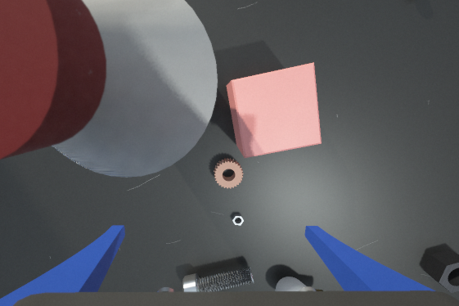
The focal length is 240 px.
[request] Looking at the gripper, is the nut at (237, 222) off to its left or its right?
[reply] right
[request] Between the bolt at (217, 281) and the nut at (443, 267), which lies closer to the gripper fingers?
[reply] bolt
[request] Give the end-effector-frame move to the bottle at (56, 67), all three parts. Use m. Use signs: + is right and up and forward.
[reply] [-0.025, 0.067, -0.079]
